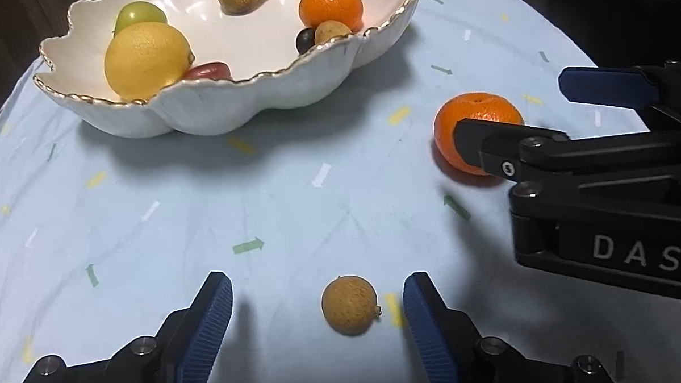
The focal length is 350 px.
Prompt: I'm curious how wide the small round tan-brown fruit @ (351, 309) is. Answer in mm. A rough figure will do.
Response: ~21 mm

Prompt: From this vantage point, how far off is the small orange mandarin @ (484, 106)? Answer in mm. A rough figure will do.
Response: ~151 mm

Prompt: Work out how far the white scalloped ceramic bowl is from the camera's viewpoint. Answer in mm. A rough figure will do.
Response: ~140 mm

